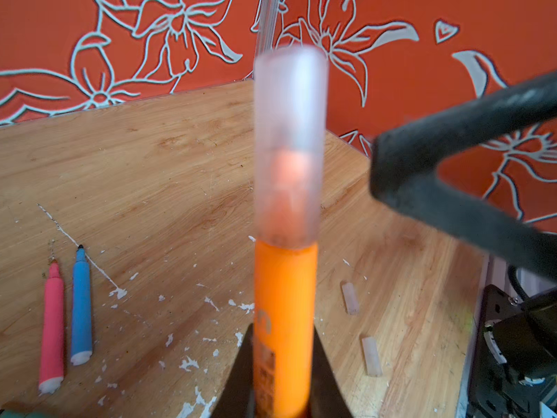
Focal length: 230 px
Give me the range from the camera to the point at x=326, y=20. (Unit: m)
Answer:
Approximately 0.576 m.
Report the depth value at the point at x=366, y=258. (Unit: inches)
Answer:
Roughly 14.8 in.
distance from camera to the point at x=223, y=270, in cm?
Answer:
It's 31.0 cm away.
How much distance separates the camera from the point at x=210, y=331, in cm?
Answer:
I'd estimate 26.2 cm.
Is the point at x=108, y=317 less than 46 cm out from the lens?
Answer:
yes
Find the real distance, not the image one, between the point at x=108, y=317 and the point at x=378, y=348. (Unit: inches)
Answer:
I get 12.2 in.
